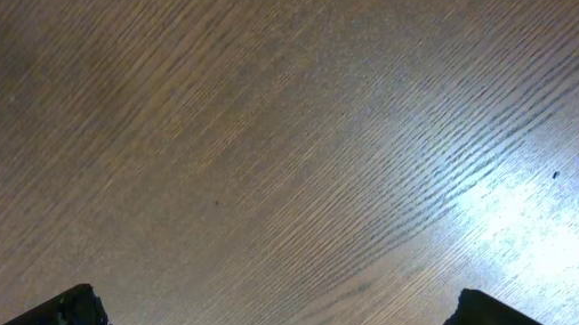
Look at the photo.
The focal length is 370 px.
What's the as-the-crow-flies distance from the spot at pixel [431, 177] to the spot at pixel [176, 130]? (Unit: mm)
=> 157 millimeters
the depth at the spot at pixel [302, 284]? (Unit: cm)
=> 24.2 centimeters
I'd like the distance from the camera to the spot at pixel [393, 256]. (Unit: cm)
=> 24.4 centimeters
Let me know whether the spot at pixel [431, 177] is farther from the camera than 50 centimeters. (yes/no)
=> no
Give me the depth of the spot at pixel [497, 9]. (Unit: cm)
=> 21.4 centimeters
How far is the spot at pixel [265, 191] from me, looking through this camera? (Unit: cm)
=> 22.5 centimeters
